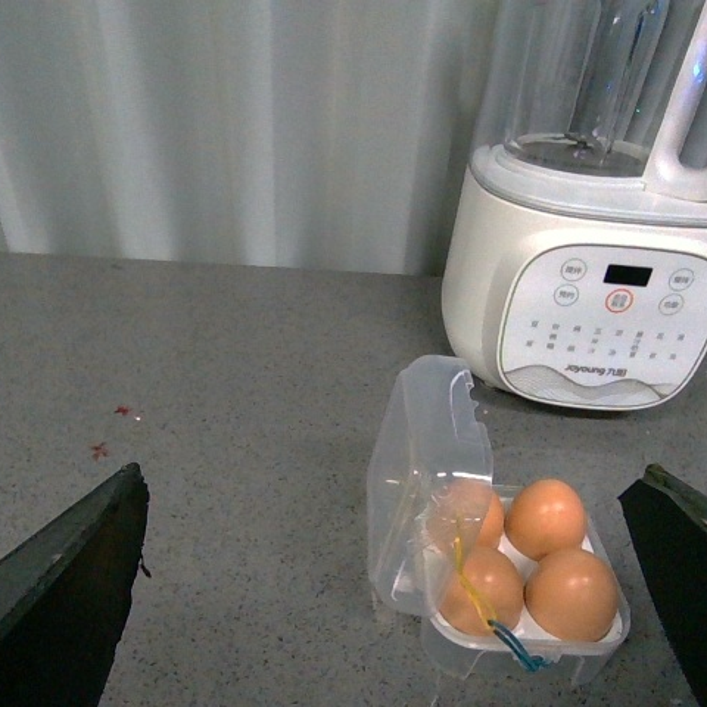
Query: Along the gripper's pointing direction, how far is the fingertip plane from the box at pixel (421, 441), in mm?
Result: 117mm
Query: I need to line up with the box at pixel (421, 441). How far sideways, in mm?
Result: right: 28mm
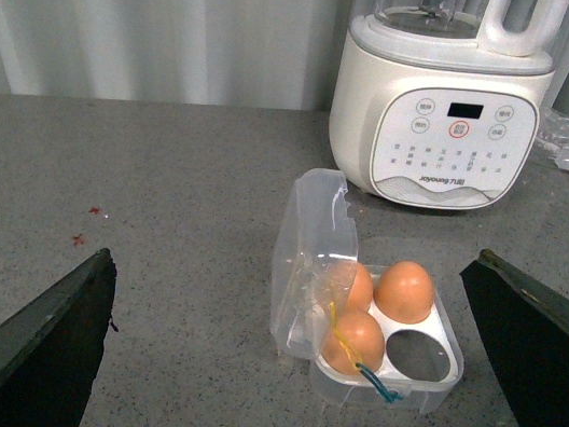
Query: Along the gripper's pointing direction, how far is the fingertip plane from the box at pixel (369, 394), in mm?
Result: 95mm
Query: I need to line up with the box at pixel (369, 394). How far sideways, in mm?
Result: right: 69mm
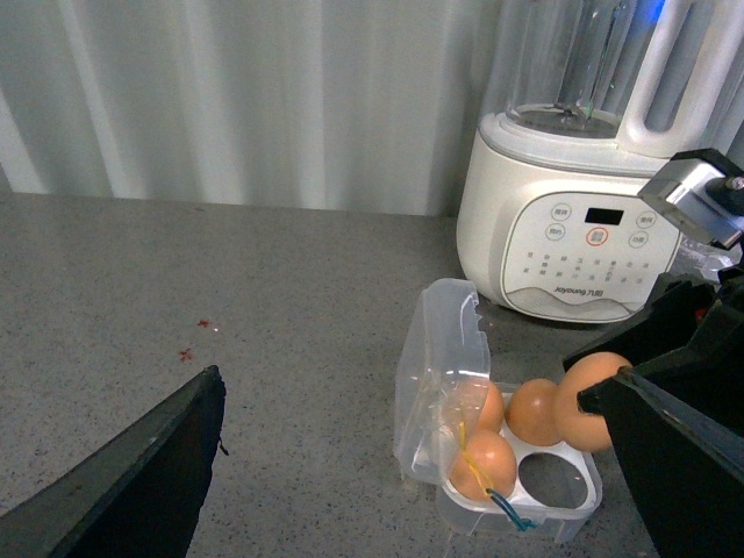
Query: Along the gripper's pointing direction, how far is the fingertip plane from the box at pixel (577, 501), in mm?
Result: 102mm
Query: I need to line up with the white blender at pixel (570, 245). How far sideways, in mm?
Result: right: 172mm
